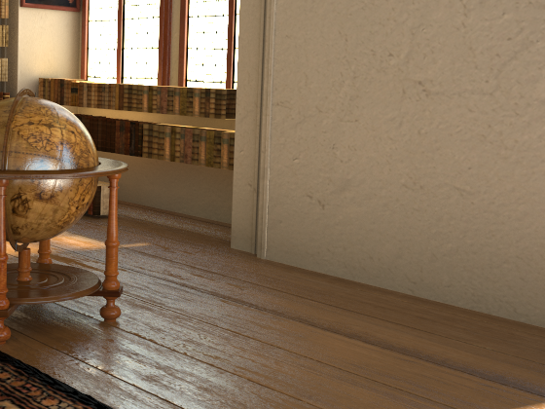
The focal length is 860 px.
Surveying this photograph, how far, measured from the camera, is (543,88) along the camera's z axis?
5689 mm

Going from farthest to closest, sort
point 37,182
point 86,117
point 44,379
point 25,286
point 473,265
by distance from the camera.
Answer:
point 86,117, point 473,265, point 25,286, point 37,182, point 44,379

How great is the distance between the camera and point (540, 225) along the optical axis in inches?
228

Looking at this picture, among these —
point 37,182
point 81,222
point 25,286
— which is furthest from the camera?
point 81,222

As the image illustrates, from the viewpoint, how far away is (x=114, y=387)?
4.29 meters

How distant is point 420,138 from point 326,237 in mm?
1190

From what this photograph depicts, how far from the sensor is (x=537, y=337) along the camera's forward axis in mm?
5601

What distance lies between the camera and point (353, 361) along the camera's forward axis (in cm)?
491

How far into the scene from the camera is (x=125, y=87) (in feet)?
30.4

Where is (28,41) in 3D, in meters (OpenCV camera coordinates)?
(-3.00, -2.01, 10.34)

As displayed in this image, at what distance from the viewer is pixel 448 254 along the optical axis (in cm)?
628

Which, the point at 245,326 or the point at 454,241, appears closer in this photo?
the point at 245,326

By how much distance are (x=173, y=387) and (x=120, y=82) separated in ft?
21.3

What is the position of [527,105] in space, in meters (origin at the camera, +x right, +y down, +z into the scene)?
(1.66, -0.65, 5.77)

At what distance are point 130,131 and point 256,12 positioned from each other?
2423 mm

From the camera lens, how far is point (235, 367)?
15.4 ft

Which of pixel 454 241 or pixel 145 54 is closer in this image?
pixel 454 241

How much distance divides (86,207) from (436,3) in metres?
2.87

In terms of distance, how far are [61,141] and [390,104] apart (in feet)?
8.65

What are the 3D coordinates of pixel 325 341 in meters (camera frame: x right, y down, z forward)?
(0.31, 0.81, 5.26)

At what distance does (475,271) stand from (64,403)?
3233 mm

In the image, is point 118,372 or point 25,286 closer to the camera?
point 118,372

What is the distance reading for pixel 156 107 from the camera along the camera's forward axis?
893 cm
